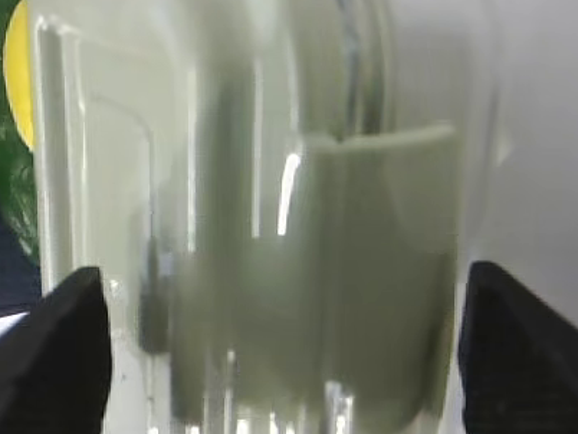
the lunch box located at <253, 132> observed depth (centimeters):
9.8
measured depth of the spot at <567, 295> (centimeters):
12.8
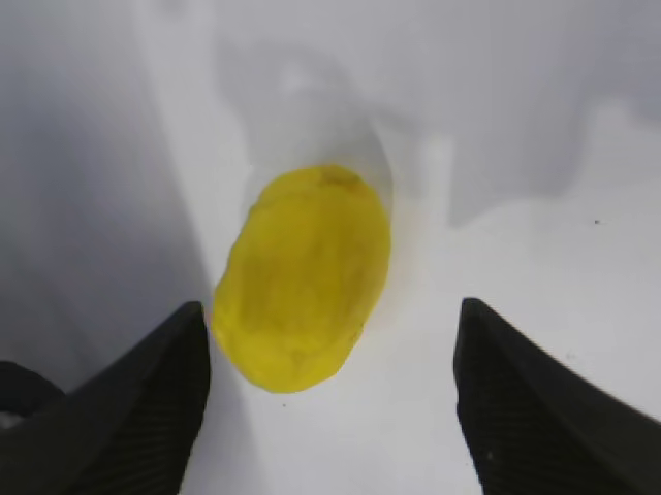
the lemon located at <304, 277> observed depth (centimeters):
13.6
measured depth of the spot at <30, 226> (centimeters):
22.0
